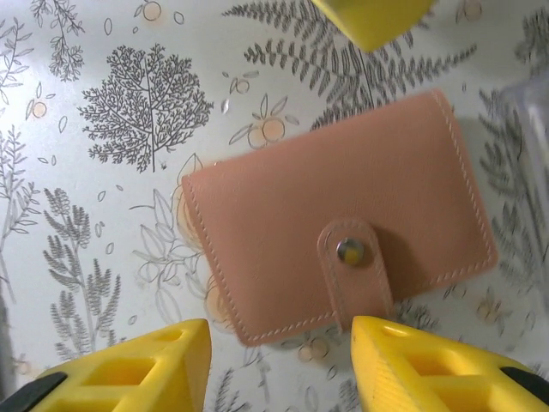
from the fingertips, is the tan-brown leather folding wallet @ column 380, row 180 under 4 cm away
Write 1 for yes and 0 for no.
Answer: 0
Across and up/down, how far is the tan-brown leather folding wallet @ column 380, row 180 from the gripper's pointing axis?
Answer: 3.7 cm to the right, 2.8 cm up
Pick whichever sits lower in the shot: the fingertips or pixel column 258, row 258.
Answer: the fingertips
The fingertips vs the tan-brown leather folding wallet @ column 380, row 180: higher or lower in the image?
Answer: lower
